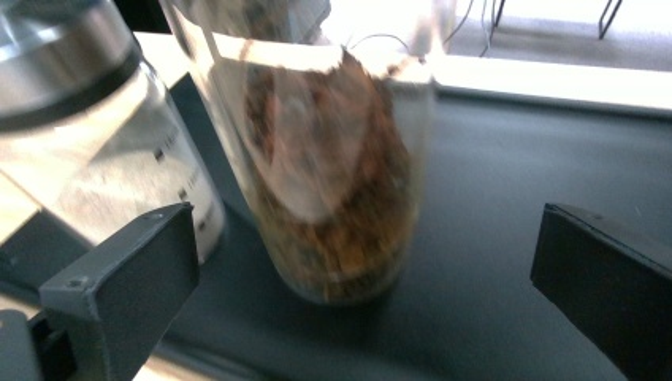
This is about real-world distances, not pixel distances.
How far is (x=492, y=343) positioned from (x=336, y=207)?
3.19 inches

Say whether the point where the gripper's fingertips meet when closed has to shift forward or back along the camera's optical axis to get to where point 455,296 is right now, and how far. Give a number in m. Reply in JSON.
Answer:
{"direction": "forward", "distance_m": 0.028}

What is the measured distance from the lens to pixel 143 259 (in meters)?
0.066

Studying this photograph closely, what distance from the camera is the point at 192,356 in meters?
0.140

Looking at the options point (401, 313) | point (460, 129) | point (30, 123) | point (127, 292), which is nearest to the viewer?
point (127, 292)

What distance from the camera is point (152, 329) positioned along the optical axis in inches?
2.72

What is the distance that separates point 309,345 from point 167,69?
283mm

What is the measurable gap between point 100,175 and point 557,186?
0.199 metres

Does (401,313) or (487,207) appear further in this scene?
(487,207)

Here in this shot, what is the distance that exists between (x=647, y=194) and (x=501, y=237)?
0.255ft

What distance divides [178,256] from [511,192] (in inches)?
6.15

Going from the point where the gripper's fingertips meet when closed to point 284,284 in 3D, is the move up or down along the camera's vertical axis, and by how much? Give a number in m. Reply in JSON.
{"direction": "down", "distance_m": 0.035}

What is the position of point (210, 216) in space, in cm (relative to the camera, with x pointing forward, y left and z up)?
(15.7, 5.7, -1.2)

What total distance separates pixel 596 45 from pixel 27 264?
1.354m

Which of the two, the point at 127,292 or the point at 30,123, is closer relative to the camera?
the point at 127,292

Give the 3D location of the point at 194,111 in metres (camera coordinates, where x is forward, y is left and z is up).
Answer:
(0.241, 0.099, 0.055)

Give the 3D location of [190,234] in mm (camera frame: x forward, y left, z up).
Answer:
(85, 36, -11)

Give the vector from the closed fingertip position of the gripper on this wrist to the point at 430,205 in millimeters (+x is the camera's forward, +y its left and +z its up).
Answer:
(60, -39, -1)

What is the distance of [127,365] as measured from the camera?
0.202ft

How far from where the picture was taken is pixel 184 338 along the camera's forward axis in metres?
0.138

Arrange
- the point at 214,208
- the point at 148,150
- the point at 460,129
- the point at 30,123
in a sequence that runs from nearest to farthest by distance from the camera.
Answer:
the point at 30,123 → the point at 148,150 → the point at 214,208 → the point at 460,129

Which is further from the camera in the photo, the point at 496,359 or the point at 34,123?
the point at 496,359

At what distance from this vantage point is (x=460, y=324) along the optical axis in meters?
0.133

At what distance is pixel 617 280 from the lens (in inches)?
2.68

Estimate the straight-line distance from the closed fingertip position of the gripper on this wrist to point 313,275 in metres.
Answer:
0.035

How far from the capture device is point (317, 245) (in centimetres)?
11.5

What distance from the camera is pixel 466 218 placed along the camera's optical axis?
0.541 ft
